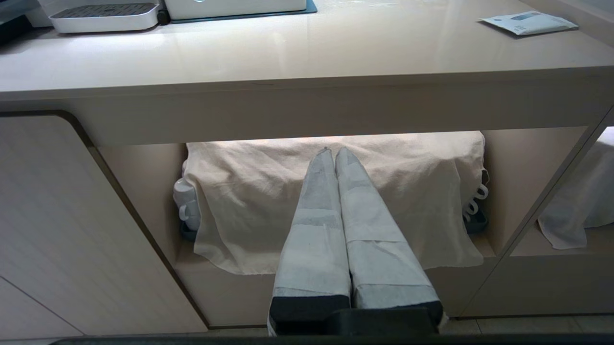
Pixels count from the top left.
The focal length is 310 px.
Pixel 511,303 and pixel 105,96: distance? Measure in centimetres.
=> approximately 116.4 cm
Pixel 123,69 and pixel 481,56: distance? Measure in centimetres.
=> approximately 52.7 cm
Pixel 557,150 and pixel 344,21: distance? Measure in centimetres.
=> approximately 45.9 cm
